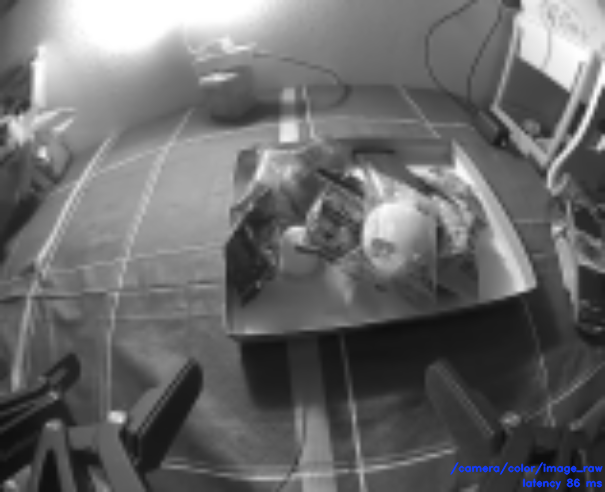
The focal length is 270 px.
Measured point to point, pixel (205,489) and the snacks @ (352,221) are 254 millimeters apart.
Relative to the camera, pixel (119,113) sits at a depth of 464 millimeters.
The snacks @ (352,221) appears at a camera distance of 219 millimeters.
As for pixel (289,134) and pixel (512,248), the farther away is pixel (289,134).
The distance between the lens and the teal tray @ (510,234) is 230 millimeters.
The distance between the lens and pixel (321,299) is 230 millimeters.
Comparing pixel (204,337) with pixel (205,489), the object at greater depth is pixel (204,337).
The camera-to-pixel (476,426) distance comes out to 56 millimeters.
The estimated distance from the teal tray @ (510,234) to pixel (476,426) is 253 millimeters.
